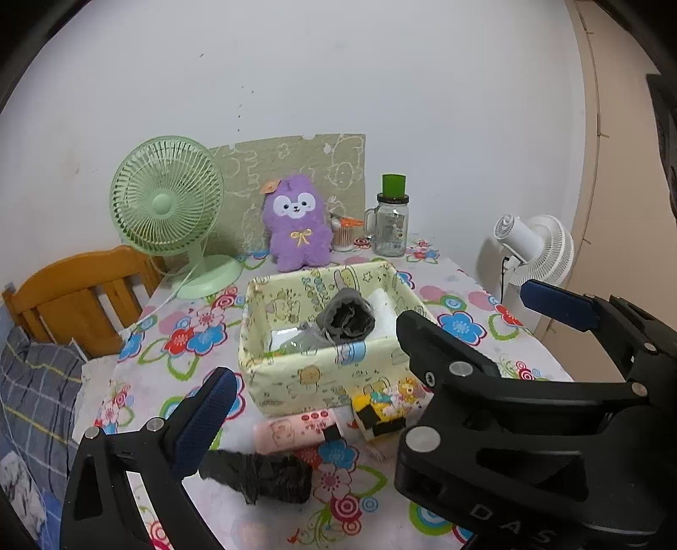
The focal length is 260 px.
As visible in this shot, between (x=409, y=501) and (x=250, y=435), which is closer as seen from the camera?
(x=409, y=501)

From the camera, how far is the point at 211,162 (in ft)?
1.141

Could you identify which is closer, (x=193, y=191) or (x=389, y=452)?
(x=389, y=452)

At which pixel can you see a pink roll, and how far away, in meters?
(296, 432), 0.242 meters

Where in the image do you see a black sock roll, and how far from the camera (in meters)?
[262, 474], 0.185 meters

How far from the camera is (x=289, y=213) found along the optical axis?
1.705ft

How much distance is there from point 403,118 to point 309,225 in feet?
1.258

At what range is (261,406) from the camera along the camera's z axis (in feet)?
0.801

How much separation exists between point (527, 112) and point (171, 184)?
3.539 feet

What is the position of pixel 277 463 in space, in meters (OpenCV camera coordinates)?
(-0.059, 0.154, 0.198)

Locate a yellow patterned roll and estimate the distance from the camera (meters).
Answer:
[385, 406], 0.243 meters

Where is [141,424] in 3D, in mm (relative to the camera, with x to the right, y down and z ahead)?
(-259, 168, 232)

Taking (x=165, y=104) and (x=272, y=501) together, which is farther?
(x=165, y=104)

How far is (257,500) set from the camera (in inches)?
7.18

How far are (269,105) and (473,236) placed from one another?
0.732m

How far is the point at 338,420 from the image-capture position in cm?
26.4

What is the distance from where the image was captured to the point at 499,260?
880 millimetres

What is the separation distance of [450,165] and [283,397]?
0.728 m

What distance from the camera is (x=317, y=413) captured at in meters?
0.266

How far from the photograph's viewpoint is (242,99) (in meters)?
0.435
